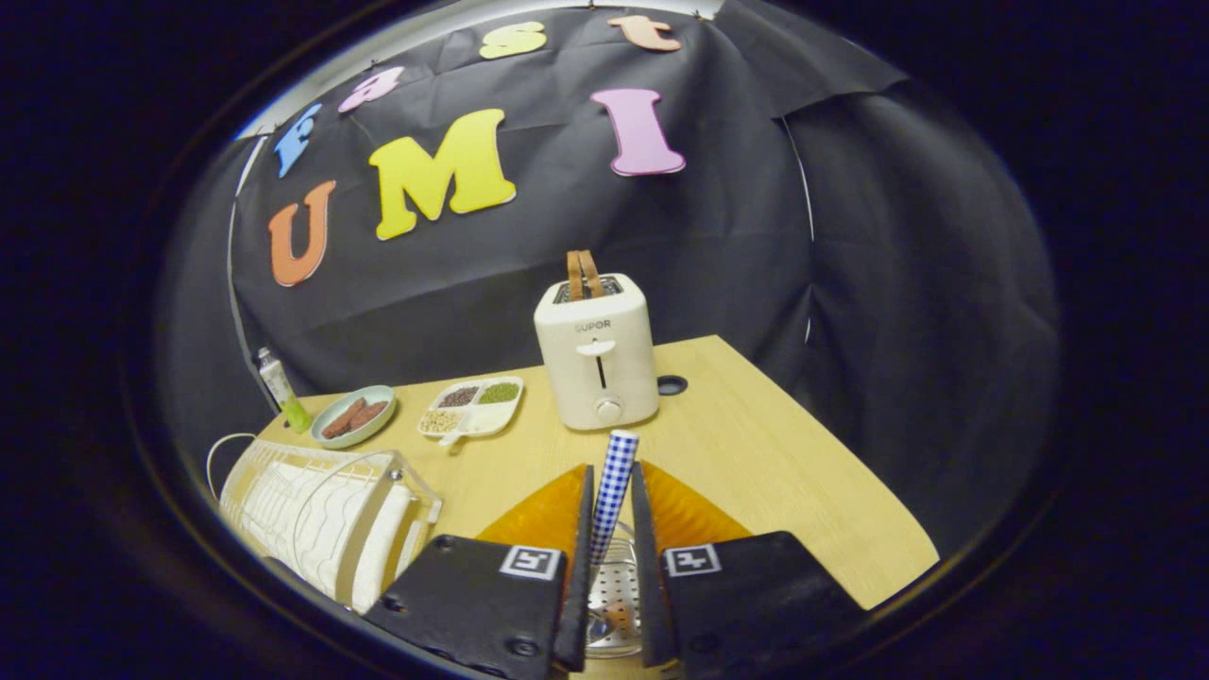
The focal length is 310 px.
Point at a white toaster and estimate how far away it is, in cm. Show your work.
Pixel: (593, 331)
Edge pixels: (544, 362), (652, 342)
Size in the image = sqrt((652 - 544)^2 + (362 - 342)^2) = 110 px
Actual size ≈ 11.5 cm
Depth = focal length * actual size / size in the image = 310 * 11.5 / 110 = 32.4 cm
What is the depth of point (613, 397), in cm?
32.5
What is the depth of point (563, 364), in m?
0.312
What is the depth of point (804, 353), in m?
0.759
